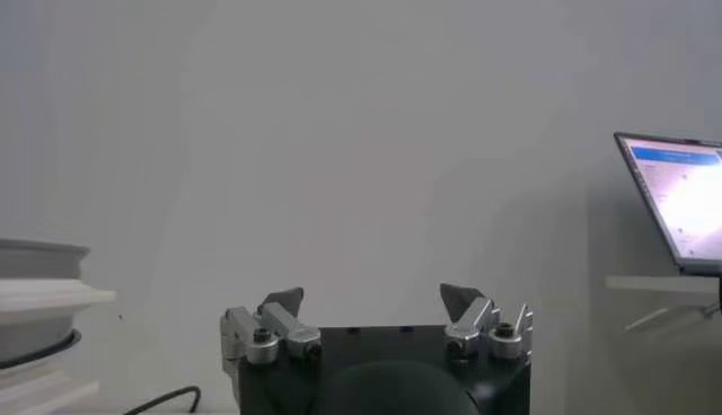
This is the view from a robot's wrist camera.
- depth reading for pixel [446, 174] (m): 0.66
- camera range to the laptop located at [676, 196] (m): 0.63
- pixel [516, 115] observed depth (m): 0.71
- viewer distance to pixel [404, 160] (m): 0.65
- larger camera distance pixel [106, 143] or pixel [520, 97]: pixel [520, 97]
